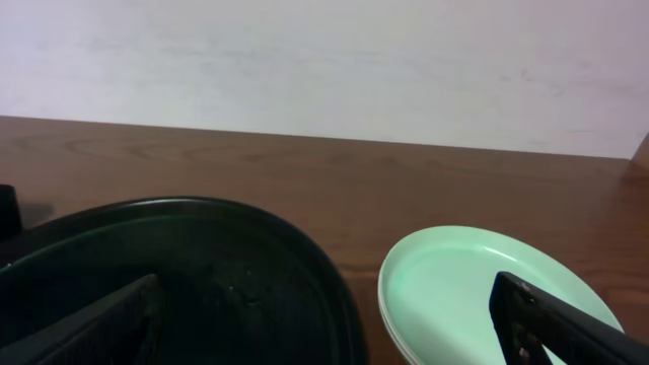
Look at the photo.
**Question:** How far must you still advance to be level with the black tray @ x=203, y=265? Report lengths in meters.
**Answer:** The black tray @ x=203, y=265 is 0.186 meters ahead.

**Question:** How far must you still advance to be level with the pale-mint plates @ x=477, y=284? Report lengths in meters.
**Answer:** The pale-mint plates @ x=477, y=284 is 0.172 meters ahead.

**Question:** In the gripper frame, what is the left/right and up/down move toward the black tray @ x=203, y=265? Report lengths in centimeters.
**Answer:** Move the gripper 11.7 centimeters left and 13.8 centimeters down.

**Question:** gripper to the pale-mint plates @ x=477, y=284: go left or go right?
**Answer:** The pale-mint plates @ x=477, y=284? right.

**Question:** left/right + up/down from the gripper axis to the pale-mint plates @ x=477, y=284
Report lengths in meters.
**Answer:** You'd move 0.147 meters right and 0.148 meters down.

